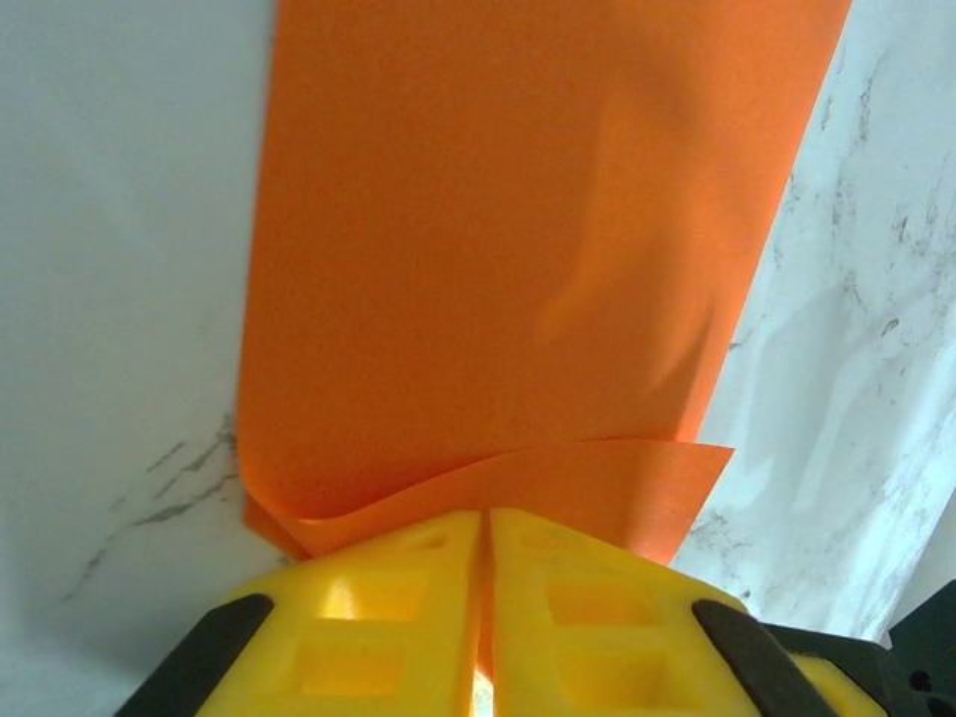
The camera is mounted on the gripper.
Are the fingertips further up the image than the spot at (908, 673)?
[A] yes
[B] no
A
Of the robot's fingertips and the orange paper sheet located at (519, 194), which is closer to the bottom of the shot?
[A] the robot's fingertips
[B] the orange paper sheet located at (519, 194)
A
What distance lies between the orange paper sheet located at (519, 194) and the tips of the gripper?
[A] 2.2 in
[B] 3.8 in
A
